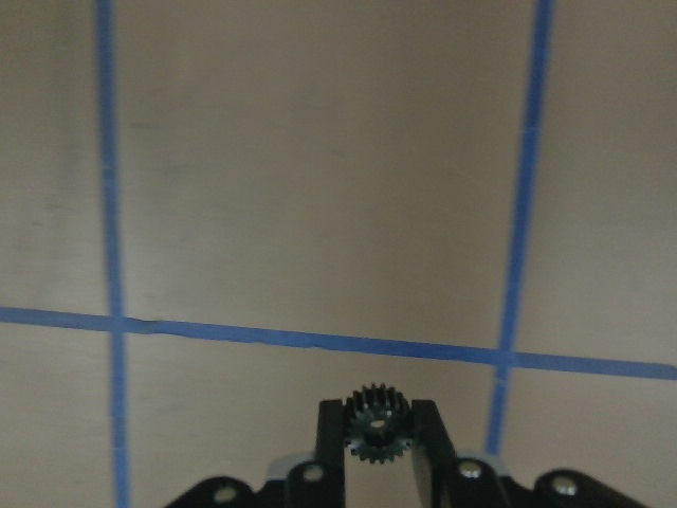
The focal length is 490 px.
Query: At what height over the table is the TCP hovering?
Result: Roughly 14.0 cm.
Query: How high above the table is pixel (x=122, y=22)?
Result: Roughly 0.0 cm.
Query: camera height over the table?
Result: Roughly 28.5 cm.
